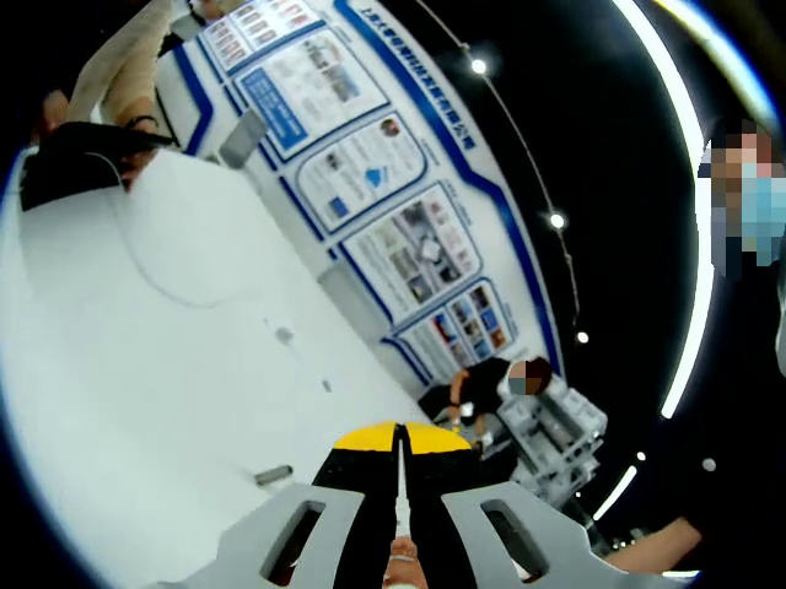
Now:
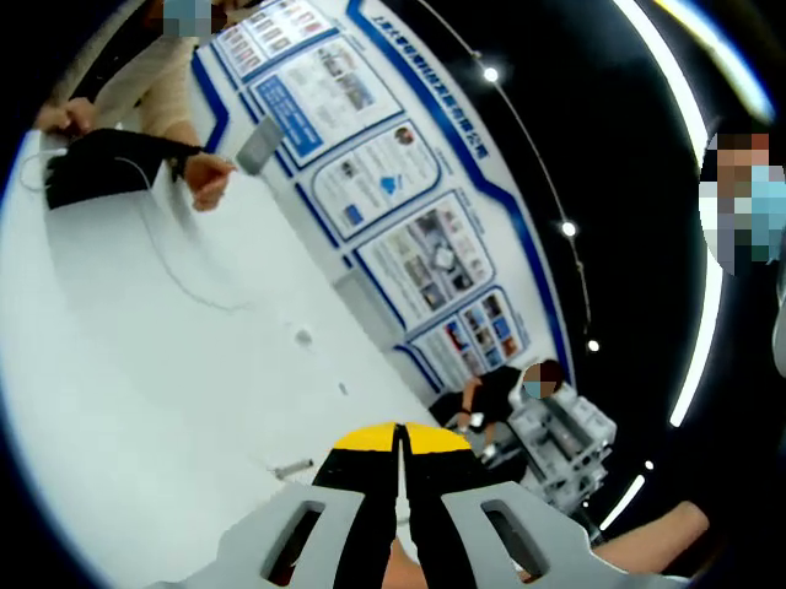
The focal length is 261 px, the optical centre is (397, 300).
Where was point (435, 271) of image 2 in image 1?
[422, 263]
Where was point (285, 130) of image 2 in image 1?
[269, 123]
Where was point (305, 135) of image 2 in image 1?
[289, 127]
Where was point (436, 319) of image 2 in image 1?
[423, 312]
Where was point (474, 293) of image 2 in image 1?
[461, 285]
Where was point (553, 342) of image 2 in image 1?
[541, 334]
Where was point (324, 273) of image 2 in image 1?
[308, 267]
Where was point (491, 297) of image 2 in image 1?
[479, 289]
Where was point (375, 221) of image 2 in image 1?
[360, 213]
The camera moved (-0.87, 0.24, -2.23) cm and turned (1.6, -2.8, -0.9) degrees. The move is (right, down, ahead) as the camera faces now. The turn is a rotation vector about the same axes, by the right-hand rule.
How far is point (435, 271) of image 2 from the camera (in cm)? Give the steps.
Same point in image 1: (422, 263)
Lens distortion: small
With the camera's turn undone = (422, 263) rotated by (-1.6, 2.8, 0.9) degrees = (435, 271)
Disparity in x = 435 - 435 = 0 px, too small to triangulate
Estimated depth ~ 236.4 cm
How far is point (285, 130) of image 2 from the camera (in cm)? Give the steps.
Same point in image 1: (269, 123)
Lens distortion: too large to triangulate
Estimated depth ~ 176.7 cm
